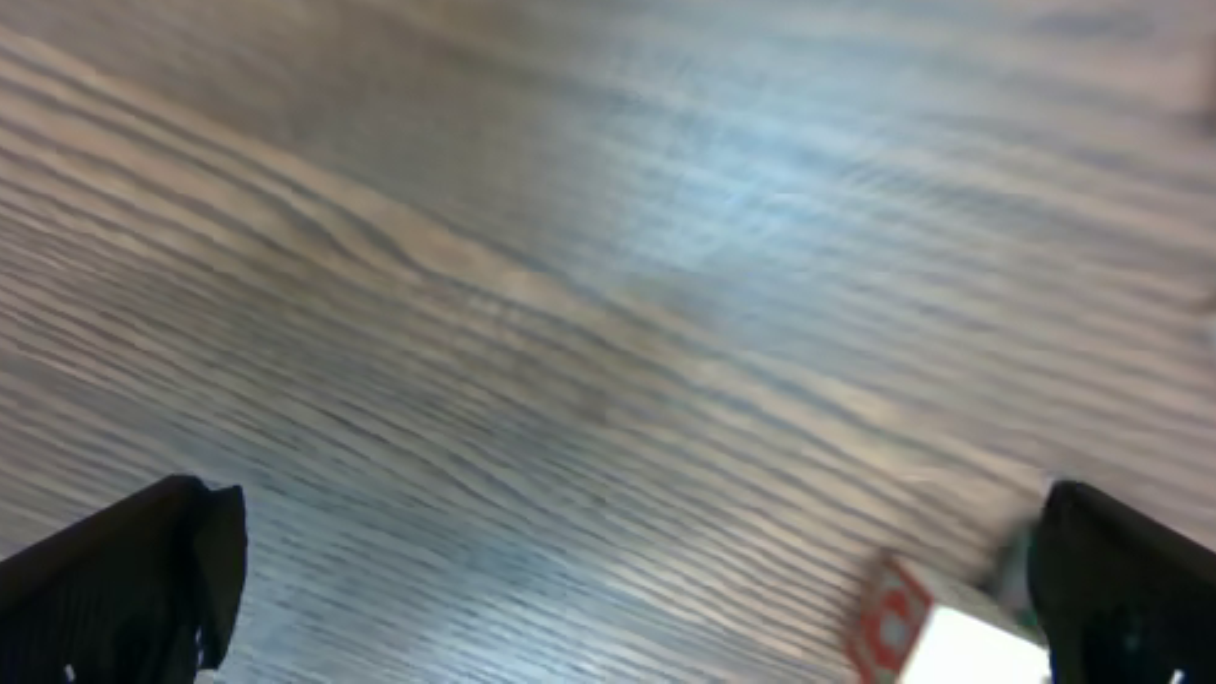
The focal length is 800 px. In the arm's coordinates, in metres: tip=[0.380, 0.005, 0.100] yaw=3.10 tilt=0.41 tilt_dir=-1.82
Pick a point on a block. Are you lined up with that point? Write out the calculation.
Block: pixel (935, 636)
Spot straight below the gripper: (565, 357)
Offset right in the picture: about 0.085 m
Offset up in the picture: about -0.061 m
Picture right, in the arm's axes = (cos(yaw), sin(yaw)) = (cos(3.10), sin(3.10)) = (-0.999, 0.042)
Picture up, in the arm's axes = (-sin(yaw), cos(yaw)) = (-0.042, -0.999)
Move = offset right * picture right + offset up * picture up = 0.085 * (-0.999, 0.042) + (-0.061) * (-0.042, -0.999) = (-0.082, 0.065) m
Goal = tip + move = (0.380, 0.005) + (-0.082, 0.065) = (0.298, 0.070) m
Distance to move = sqrt((-0.082)^2 + 0.065^2) = 0.105 m
Lined up (within 0.02 m)? 0.105 >= 0.02, so no
